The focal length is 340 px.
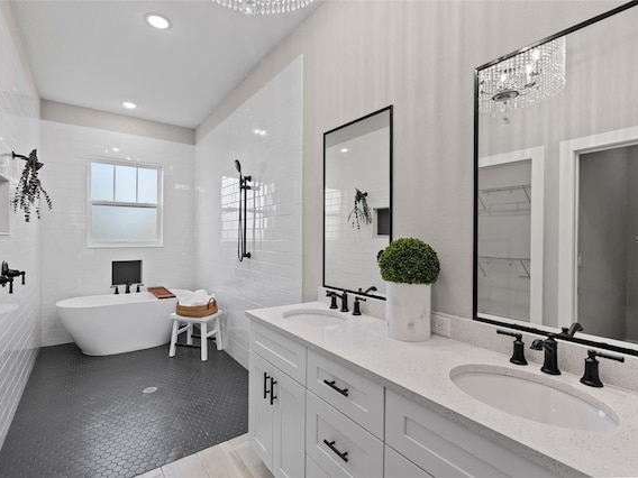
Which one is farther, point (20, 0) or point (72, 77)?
point (72, 77)

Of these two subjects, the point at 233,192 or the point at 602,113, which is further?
the point at 233,192

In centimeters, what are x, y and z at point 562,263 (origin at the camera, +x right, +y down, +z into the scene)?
(87, 9, 122)

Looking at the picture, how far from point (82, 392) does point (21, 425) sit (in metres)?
0.52

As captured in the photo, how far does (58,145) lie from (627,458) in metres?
5.39

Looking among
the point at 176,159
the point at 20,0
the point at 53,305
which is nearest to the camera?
the point at 20,0

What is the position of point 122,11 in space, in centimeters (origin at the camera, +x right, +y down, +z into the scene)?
(-144, -167, 248)

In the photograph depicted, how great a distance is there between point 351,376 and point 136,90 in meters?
3.92

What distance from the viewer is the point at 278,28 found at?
2701 mm

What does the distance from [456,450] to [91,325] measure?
13.0 feet

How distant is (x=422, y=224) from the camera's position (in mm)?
1700

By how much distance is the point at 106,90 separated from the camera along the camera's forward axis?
376cm

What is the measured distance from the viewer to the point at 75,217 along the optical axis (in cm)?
428

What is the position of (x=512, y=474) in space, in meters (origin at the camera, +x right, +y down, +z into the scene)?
(0.45, 0.55, 0.80)

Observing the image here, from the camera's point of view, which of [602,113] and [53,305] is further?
[53,305]

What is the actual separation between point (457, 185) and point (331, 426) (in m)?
1.17

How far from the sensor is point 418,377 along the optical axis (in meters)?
1.12

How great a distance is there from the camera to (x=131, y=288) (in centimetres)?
459

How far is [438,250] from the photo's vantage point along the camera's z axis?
5.32 ft

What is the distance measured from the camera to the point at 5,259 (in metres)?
2.24

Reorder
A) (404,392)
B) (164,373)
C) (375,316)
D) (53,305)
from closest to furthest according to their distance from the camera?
(404,392) → (375,316) → (164,373) → (53,305)

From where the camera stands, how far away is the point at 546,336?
48.5 inches

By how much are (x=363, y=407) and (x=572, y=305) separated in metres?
0.82
